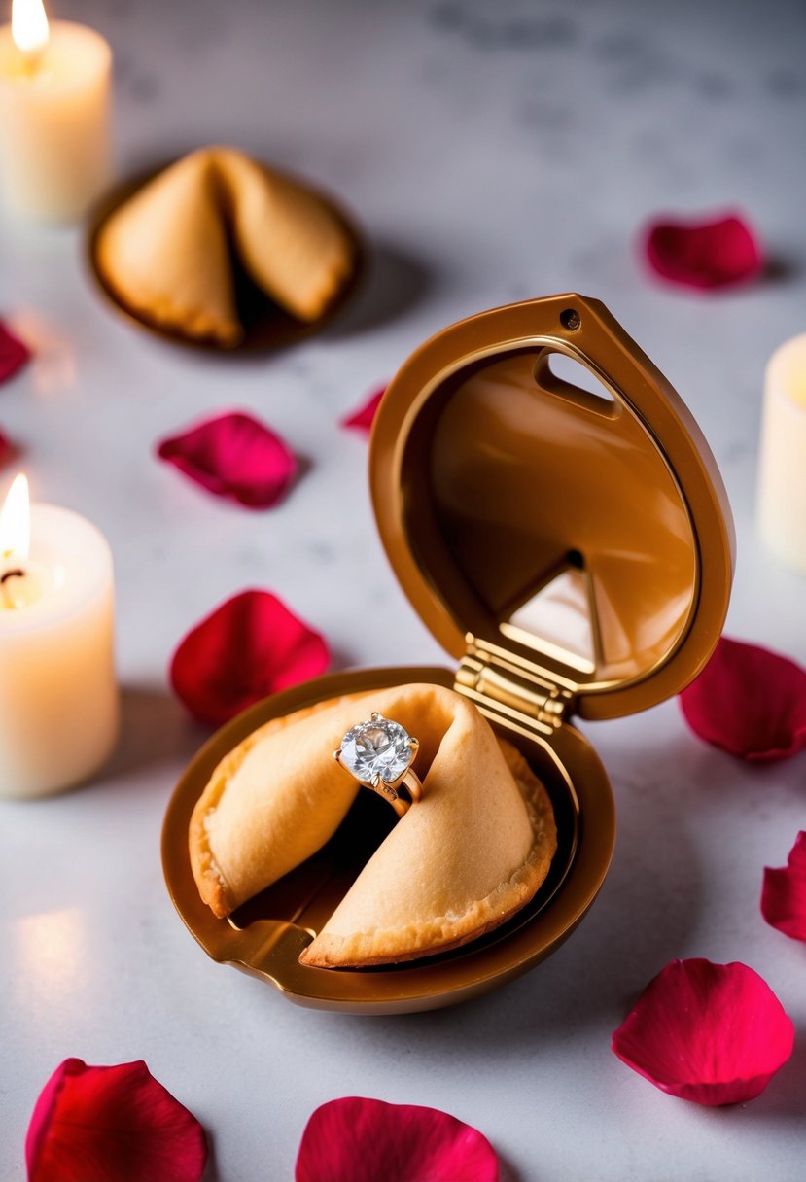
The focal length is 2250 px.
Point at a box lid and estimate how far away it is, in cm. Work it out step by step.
Location: (554, 504)
Edges: (444, 330), (672, 691)
Apparent size = √((672 − 444)² + (691 − 330)²) = 427 px
Real size ≈ 8.6 cm
Depth = focal length × real size / apparent size = 2250 × 8.6 / 427 = 45.3 cm
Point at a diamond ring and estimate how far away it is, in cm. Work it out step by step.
Location: (382, 760)
Edges: (357, 725), (411, 803)
Apparent size = √((411 − 357)² + (803 − 725)²) = 95 px
Real size ≈ 1.8 cm
Depth = focal length × real size / apparent size = 2250 × 1.8 / 95 = 42.6 cm
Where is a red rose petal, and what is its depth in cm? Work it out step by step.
Location: (707, 1033)
Edges: (617, 1030), (792, 1035)
Apparent size = √((792 − 617)² + (1035 − 1030)²) = 175 px
Real size ≈ 3.4 cm
Depth = focal length × real size / apparent size = 2250 × 3.4 / 175 = 43.7 cm
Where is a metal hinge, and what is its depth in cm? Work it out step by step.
Location: (510, 687)
Edges: (462, 661), (564, 714)
Apparent size = √((564 − 462)² + (714 − 661)²) = 115 px
Real size ≈ 2.4 cm
Depth = focal length × real size / apparent size = 2250 × 2.4 / 115 = 47.0 cm
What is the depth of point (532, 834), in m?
0.44
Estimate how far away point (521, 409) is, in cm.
44.7
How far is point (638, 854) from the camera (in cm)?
47.8
